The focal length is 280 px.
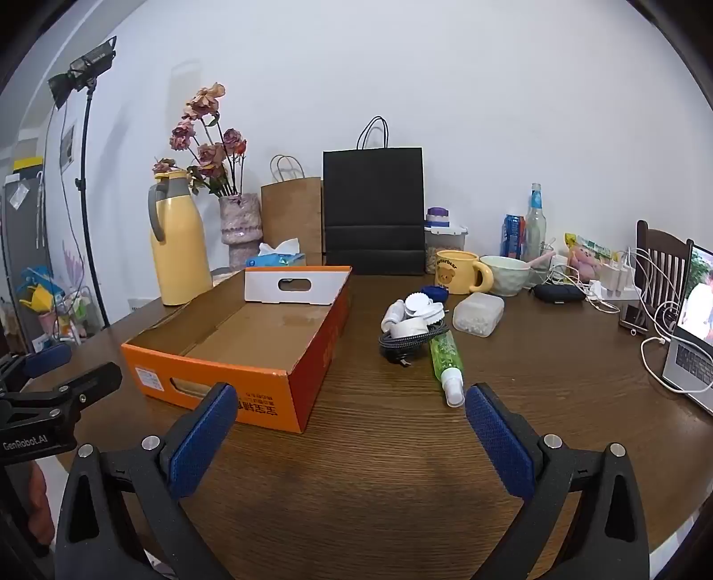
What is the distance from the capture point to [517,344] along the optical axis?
0.343m

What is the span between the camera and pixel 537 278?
525 millimetres

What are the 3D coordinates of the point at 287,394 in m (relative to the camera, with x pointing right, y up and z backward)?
(-0.051, -0.071, -0.202)

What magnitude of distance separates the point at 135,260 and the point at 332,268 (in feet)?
3.715

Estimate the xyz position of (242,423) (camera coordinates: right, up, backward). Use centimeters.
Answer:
(-10.7, -11.7, -23.4)

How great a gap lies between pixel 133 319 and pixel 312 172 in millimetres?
625

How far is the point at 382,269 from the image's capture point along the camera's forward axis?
0.687 m

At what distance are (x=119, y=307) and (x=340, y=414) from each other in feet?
5.276

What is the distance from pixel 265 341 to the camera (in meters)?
0.385

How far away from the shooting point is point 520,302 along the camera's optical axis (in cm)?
48.6

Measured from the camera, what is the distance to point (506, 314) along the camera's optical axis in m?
0.441

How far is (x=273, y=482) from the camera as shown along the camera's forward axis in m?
0.176

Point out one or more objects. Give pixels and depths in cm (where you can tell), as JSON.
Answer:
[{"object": "yellow bear mug", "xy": [459, 272], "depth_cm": 52.4}, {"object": "clear plastic container", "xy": [478, 313]}]

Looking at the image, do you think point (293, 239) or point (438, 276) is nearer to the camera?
point (438, 276)

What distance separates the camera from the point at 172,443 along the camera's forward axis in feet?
0.197

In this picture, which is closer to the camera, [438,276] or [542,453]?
[542,453]

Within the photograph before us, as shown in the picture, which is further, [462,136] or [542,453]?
[462,136]

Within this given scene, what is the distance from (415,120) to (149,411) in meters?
0.849
